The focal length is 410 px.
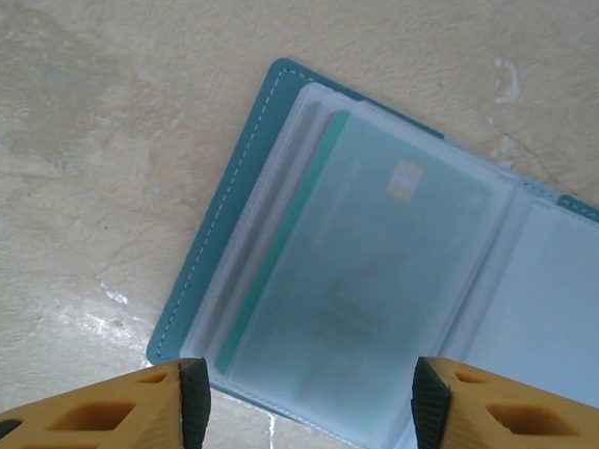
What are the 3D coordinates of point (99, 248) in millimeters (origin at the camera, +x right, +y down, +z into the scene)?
(-64, 8, 132)

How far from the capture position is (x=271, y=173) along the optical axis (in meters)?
0.122

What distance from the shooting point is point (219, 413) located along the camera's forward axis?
0.138 m

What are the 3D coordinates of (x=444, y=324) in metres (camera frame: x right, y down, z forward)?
(0.045, 0.031, 0.126)

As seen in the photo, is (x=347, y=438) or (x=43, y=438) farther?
(x=347, y=438)

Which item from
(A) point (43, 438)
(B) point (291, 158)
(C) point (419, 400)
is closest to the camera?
(A) point (43, 438)

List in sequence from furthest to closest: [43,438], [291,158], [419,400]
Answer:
[291,158] > [419,400] > [43,438]

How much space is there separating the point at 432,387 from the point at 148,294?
0.093m

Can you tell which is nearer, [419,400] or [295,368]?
[419,400]

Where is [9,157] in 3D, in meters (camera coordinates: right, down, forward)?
(-0.090, -0.021, 0.129)

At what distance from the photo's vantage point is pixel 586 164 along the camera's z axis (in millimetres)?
135

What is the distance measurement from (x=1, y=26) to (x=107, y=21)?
0.031m

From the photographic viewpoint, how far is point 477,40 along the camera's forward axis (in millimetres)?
131

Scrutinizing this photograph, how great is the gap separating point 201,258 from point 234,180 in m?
0.026

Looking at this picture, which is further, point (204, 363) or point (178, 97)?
point (178, 97)

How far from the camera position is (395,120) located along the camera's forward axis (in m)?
0.121

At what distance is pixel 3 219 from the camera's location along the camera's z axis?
130 mm

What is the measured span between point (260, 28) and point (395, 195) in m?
0.067

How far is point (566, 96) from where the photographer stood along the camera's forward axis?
0.133 meters

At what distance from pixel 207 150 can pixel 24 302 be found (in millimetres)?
77

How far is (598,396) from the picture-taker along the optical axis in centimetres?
12.9

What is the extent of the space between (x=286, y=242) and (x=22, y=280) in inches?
3.41

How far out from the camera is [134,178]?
131mm
